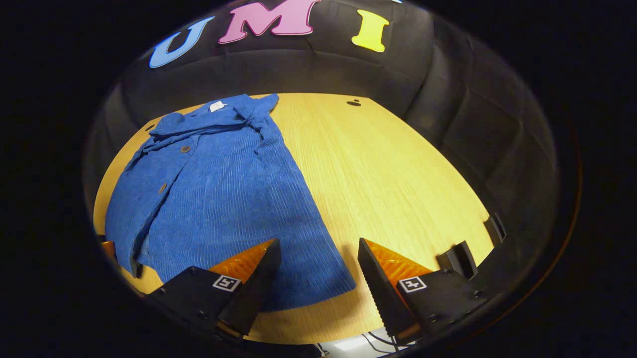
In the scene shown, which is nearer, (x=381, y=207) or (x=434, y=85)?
(x=381, y=207)

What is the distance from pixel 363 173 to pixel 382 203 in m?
0.062

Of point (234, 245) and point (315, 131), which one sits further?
point (315, 131)

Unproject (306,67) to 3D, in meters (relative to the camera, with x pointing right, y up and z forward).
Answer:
(-0.048, 0.504, 0.455)

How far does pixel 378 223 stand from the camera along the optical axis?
0.172 m

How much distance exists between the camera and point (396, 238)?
0.523 ft

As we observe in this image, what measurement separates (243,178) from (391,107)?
0.823m

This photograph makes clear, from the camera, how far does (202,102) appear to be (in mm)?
463

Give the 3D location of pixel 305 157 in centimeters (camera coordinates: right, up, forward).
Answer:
(-2.2, 4.4, 24.1)

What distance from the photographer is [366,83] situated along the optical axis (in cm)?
55.1

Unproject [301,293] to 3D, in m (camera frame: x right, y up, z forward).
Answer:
(-0.015, -0.109, 0.106)

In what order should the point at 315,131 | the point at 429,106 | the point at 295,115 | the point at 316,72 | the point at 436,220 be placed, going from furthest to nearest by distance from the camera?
the point at 429,106 > the point at 316,72 > the point at 295,115 > the point at 315,131 > the point at 436,220

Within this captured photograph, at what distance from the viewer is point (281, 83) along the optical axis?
1.656 ft

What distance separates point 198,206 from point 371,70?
0.764m

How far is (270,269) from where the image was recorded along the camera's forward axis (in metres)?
0.107

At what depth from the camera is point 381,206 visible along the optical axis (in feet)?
0.627

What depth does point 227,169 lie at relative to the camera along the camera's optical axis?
0.192 meters

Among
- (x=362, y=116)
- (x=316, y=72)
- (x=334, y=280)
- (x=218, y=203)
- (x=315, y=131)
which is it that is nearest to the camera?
(x=334, y=280)

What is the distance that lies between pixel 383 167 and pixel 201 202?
27.3cm

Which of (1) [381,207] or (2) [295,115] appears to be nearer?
(1) [381,207]

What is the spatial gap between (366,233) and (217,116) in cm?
42.5

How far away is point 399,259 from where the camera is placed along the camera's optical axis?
99 millimetres

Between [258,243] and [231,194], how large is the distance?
75mm
